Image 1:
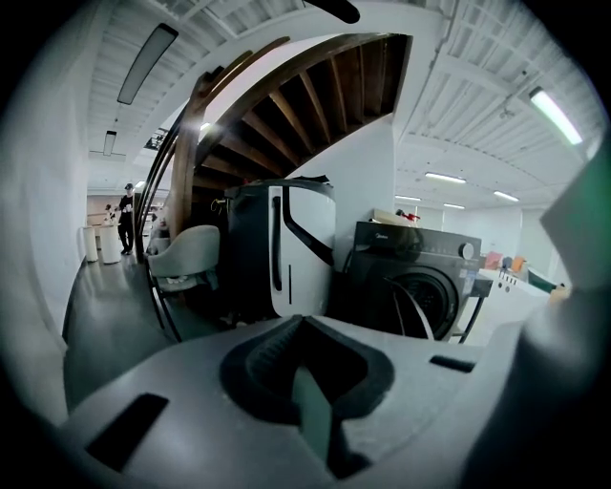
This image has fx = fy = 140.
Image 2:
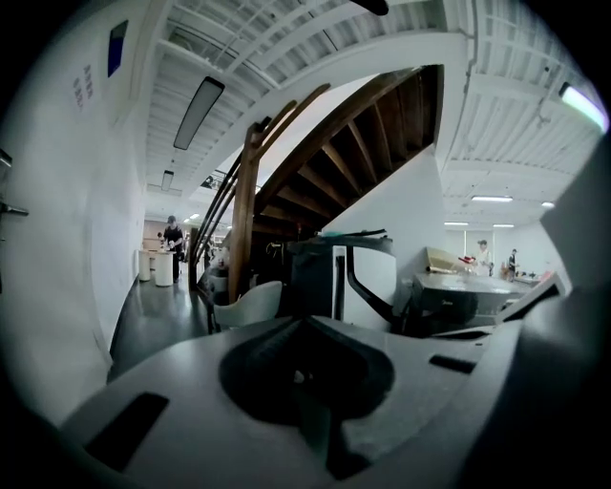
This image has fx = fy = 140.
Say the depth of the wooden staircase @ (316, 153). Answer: 106.2 cm.
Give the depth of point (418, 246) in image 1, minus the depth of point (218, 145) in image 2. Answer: -130.8 cm.
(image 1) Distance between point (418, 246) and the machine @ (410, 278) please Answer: 13.0 cm.
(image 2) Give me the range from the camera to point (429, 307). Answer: 44.8 cm.
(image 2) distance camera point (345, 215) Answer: 208.2 cm.
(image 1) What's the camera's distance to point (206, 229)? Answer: 68.1 cm.
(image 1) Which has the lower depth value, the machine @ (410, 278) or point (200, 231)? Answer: The machine @ (410, 278).
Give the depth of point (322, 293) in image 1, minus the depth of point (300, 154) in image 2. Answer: -20.9 cm.
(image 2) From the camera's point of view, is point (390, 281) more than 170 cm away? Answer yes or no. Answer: No.
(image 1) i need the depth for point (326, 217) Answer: 77.9 cm.
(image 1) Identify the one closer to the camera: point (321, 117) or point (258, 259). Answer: Point (258, 259).
